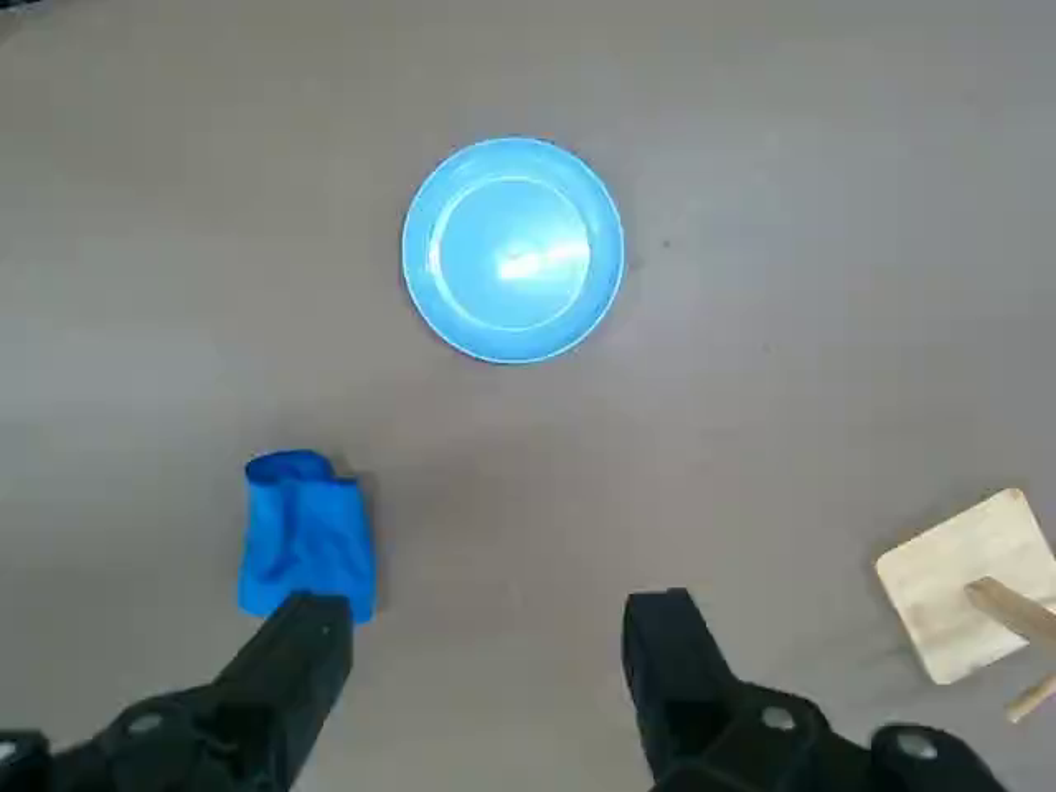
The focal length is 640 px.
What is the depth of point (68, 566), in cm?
62.8
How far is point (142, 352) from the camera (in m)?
0.599
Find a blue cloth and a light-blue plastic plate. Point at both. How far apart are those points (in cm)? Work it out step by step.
Blue cloth: pixel (309, 528), depth ≈ 59.5 cm
Light-blue plastic plate: pixel (512, 230), depth ≈ 58.2 cm
Difference in the image plane ≈ 33.4 cm
Depth difference = 59.5 − 58.2 = 1.3 cm
Straight-line distance = √(difference in the image plane² + depth difference²) = √(33.4² + 1.3²) = 33.4 cm
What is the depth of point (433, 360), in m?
0.604
